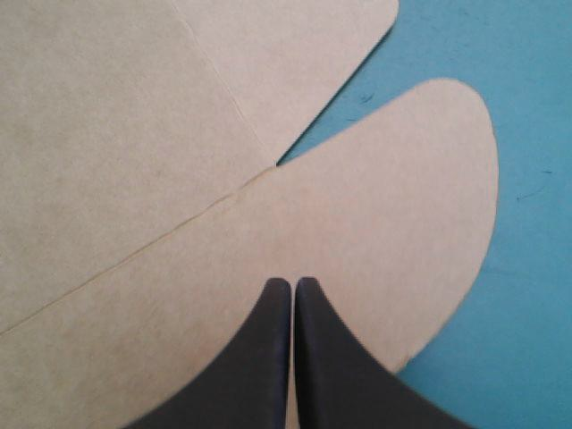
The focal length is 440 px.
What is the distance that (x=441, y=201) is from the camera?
0.662 ft

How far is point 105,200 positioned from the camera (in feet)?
0.663

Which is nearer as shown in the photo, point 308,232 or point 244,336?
point 244,336

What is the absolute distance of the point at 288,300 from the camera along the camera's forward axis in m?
0.104

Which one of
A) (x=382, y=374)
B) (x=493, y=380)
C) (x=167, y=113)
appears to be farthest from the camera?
(x=167, y=113)

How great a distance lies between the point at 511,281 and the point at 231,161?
5.34 inches

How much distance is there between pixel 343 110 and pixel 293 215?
0.189 ft

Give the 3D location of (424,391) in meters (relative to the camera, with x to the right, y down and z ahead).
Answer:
(0.058, 0.082, 0.185)

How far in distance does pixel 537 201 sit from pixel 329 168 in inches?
3.75

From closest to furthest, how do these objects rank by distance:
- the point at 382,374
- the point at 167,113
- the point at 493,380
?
the point at 382,374, the point at 493,380, the point at 167,113

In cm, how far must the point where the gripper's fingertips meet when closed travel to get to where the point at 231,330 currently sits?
7.5

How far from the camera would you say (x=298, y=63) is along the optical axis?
8.63 inches

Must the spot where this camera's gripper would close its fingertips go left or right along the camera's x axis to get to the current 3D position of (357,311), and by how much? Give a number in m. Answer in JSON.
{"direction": "right", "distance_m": 0.030}

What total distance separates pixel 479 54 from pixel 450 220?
0.280 ft

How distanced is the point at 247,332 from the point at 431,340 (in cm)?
12.8

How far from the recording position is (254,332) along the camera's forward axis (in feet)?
0.292

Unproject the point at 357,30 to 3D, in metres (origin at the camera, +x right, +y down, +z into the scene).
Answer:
(0.036, -0.082, 0.223)

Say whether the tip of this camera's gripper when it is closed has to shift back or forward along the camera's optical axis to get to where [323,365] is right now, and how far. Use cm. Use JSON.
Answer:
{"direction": "back", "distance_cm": 4.5}

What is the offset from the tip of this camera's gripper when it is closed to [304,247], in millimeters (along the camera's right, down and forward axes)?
(7, -8, 75)

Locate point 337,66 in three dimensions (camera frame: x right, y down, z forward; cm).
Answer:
(2.6, -6.3, 21.8)

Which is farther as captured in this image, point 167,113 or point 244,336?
point 167,113

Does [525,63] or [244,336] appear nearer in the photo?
[244,336]

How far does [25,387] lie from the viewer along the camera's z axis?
0.181 metres

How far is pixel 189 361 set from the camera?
186mm

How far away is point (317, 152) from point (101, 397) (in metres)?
0.139

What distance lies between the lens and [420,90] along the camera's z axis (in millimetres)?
215

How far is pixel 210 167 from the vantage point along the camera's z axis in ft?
0.677
